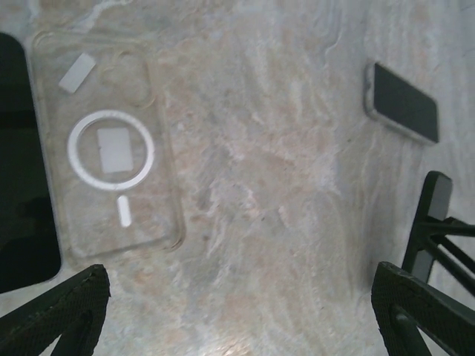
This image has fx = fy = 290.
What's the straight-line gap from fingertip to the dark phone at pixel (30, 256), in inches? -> 5.3 in
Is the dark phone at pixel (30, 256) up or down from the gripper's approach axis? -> Down
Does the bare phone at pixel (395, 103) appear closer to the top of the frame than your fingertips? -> Yes
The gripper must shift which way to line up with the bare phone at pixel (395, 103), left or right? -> Right
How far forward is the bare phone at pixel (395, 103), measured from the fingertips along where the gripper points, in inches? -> 11.7 in
